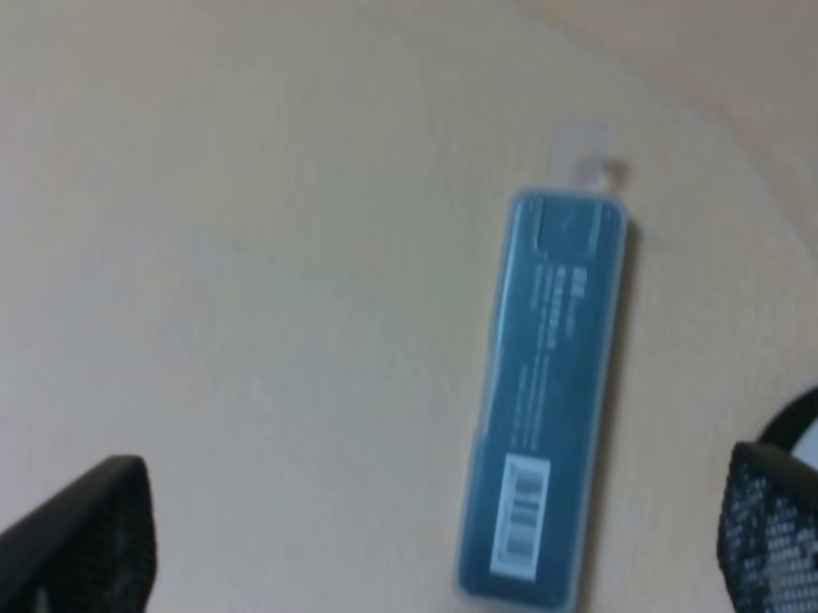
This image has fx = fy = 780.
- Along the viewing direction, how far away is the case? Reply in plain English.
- 21.0 cm, roughly.
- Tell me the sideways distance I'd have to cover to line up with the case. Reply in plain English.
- 3.5 cm right or so.
